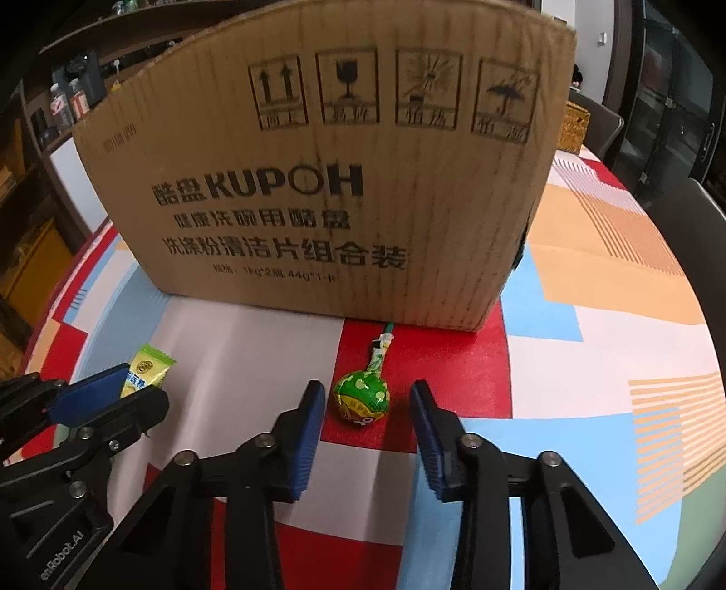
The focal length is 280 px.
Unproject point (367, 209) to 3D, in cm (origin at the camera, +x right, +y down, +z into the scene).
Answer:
(0.0, -3.6, 9.2)

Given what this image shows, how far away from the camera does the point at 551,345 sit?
144 mm

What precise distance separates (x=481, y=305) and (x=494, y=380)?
4.3 cm

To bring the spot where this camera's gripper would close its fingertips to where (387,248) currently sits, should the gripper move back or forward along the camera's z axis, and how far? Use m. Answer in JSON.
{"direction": "back", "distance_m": 0.024}

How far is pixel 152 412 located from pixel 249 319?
87 mm

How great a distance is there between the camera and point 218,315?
168 millimetres

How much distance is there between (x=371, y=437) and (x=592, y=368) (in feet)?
0.47

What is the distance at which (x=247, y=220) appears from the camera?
104 mm

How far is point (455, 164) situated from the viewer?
7.1 centimetres

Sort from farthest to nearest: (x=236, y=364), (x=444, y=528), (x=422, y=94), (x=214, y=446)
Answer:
(x=236, y=364) > (x=214, y=446) > (x=444, y=528) > (x=422, y=94)

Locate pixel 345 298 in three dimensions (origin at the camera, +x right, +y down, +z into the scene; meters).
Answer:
(-0.010, -0.007, 0.139)

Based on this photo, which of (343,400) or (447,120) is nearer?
(447,120)

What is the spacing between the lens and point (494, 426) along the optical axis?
12.1cm

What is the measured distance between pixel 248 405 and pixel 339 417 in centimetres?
5.0

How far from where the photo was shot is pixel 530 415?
0.12 meters

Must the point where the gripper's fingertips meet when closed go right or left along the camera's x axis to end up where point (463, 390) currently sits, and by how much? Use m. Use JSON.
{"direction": "right", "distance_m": 0.049}

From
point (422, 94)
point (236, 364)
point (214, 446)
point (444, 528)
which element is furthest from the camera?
point (236, 364)

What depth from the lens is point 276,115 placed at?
6.6cm

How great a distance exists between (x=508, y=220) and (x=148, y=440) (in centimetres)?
21.6

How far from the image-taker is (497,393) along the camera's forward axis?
5.17 inches

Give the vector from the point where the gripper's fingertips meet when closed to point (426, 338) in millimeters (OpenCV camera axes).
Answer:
(32, -22, 23)

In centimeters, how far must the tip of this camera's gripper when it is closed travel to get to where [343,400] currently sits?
1.8

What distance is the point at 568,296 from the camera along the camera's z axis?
0.16m

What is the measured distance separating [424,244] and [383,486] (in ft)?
0.35

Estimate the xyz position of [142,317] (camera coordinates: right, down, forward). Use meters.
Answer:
(-0.180, 0.004, 0.172)

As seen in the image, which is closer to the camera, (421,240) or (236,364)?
(421,240)

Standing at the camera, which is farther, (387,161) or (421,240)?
(421,240)
